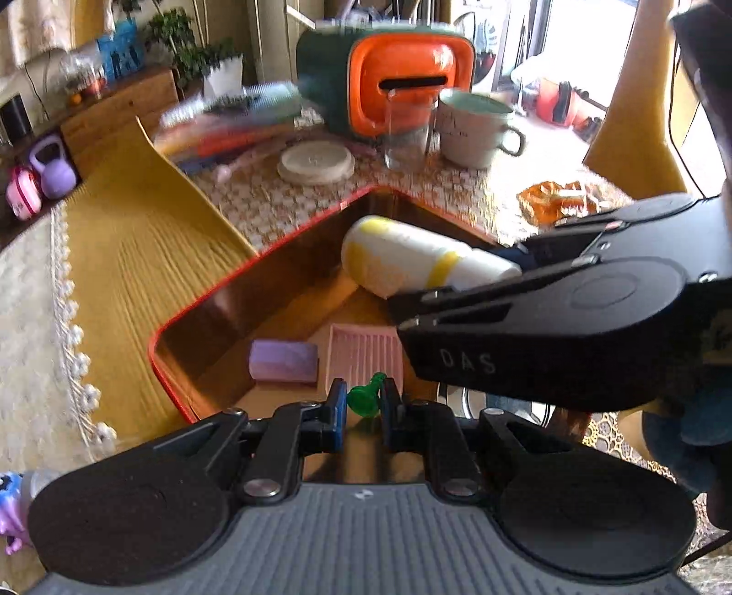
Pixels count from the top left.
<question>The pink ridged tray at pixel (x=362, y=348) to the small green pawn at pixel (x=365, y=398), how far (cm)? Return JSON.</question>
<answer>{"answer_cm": 5}</answer>
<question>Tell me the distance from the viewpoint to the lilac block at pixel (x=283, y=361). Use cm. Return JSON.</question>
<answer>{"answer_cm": 19}</answer>
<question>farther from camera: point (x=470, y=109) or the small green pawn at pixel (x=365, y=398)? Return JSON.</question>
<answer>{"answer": "point (x=470, y=109)"}</answer>
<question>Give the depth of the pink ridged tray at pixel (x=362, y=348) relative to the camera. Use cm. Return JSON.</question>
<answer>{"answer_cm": 19}</answer>
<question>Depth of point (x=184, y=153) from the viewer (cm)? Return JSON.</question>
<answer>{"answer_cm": 33}</answer>
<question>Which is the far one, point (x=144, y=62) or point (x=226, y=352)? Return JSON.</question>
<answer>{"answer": "point (x=144, y=62)"}</answer>
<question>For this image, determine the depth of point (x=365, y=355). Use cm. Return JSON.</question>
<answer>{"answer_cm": 19}</answer>
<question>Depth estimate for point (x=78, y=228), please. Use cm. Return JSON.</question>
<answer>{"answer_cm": 30}</answer>
